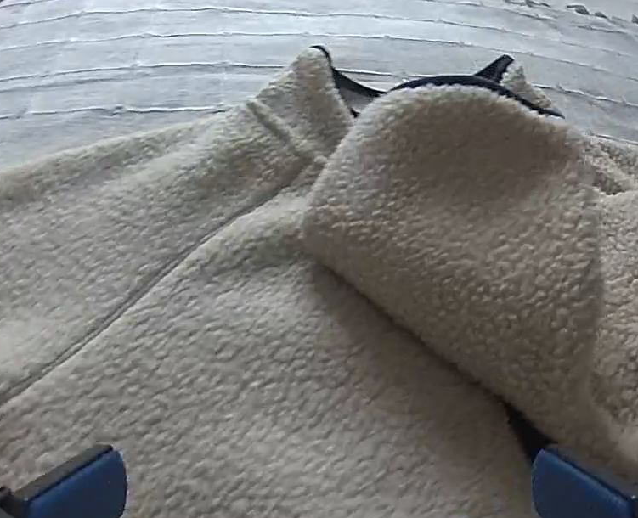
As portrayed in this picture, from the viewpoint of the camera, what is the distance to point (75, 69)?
45.7cm

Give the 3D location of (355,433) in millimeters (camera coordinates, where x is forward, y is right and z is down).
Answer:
(232, 14, 66)

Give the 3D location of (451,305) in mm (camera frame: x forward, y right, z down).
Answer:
(239, 51, 18)

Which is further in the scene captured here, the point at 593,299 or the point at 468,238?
the point at 468,238

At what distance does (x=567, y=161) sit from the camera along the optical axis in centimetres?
24.9

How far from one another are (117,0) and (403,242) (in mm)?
481

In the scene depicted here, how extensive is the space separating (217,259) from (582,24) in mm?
600

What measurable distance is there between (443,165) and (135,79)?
0.922 ft

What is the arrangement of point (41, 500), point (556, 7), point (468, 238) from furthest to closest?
1. point (556, 7)
2. point (468, 238)
3. point (41, 500)

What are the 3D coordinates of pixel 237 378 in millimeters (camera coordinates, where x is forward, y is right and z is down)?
(243, -32, 46)

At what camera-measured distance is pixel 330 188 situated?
0.279 m

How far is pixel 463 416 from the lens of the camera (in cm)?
23.9

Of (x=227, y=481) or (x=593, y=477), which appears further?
(x=227, y=481)

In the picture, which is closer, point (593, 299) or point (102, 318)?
point (593, 299)

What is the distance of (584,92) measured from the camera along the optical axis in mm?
517

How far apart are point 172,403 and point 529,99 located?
0.983 ft

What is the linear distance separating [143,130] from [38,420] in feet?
0.765

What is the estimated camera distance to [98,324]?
0.253 metres

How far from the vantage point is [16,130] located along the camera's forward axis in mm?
384

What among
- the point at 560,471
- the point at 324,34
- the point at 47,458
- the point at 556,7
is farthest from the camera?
the point at 556,7

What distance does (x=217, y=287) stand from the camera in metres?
0.277

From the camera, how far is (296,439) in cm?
22.8

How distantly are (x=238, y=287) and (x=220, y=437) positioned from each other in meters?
0.077
